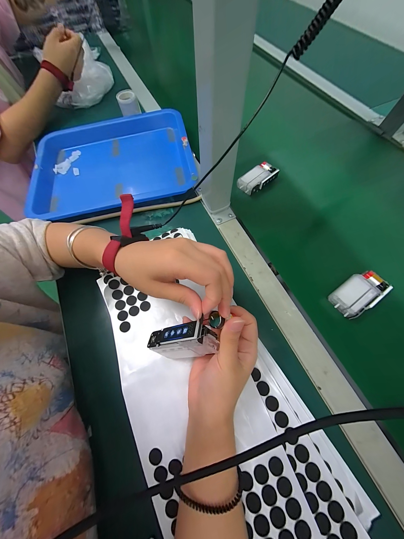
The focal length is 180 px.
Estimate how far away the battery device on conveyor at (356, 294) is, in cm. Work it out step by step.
Opposite edges: (338, 311), (380, 276)
Actual size: about 7.9 cm
Size in the image = sqrt((380 - 338)^2 + (311 - 276)^2) = 55 px
Depth = focal length * actual size / size in the image = 180 * 7.9 / 55 = 25.9 cm
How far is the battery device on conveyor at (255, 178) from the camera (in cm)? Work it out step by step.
Opposite edges: (241, 191), (274, 167)
Actual size: about 8.1 cm
Size in the image = sqrt((274 - 241)^2 + (191 - 167)^2) = 41 px
Depth = focal length * actual size / size in the image = 180 * 8.1 / 41 = 35.6 cm
